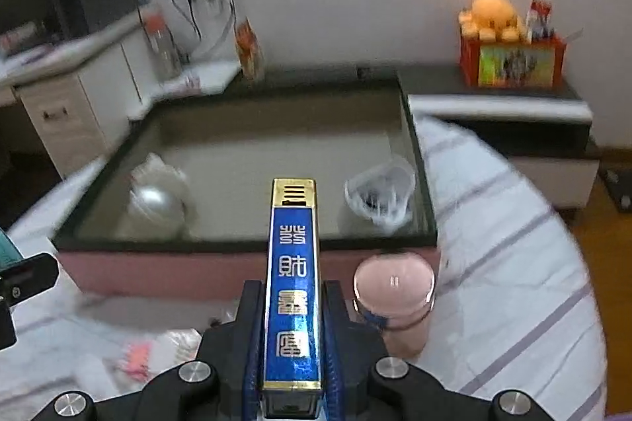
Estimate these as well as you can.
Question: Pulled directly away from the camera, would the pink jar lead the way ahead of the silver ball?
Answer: No

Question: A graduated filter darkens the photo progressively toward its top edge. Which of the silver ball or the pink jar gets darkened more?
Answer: The silver ball

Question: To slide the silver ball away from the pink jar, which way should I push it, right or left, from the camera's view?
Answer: Left

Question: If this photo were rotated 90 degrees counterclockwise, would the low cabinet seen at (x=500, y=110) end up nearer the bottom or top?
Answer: Top

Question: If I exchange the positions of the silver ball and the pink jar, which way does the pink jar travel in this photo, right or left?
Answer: Left

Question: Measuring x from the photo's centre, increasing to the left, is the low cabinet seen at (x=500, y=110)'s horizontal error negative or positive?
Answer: Negative

